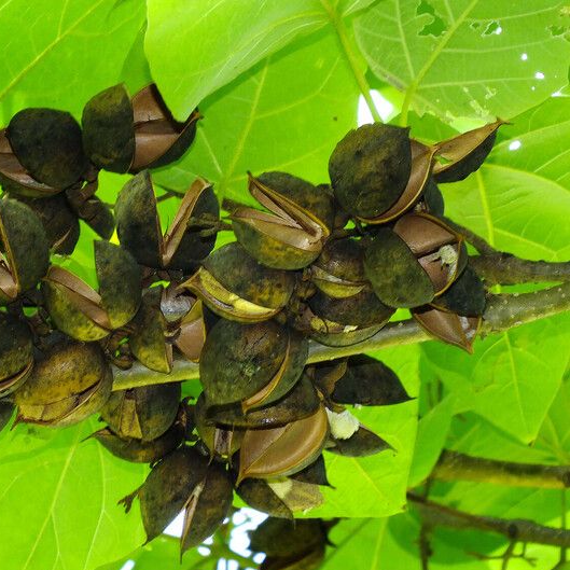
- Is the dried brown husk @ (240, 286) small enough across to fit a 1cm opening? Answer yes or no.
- no
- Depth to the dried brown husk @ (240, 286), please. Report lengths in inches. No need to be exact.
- 19in
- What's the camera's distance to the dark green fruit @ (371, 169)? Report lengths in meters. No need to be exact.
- 0.48m
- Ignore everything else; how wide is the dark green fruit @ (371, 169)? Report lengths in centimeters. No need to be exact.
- 3cm
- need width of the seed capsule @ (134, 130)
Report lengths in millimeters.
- 31mm
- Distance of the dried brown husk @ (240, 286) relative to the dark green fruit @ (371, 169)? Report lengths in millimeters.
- 55mm
